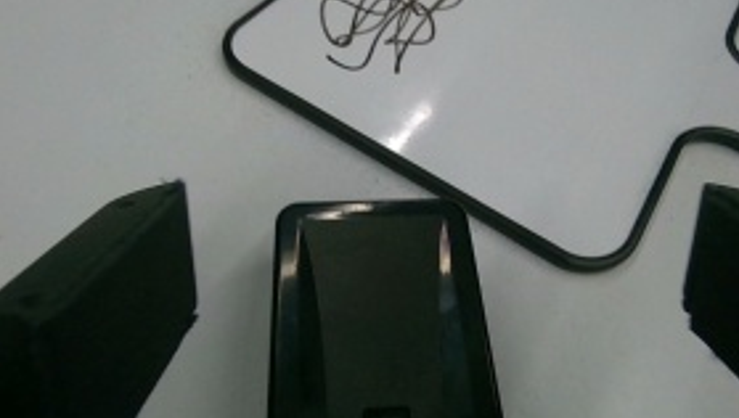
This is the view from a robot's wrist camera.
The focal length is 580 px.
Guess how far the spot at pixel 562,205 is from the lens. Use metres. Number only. 0.182
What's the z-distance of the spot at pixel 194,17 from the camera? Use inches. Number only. 8.9
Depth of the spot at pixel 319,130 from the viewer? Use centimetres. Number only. 19.7
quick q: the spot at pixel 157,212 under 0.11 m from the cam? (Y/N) Y
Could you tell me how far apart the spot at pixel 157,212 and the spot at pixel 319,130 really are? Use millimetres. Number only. 116
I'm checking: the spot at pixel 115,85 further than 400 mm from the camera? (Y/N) N
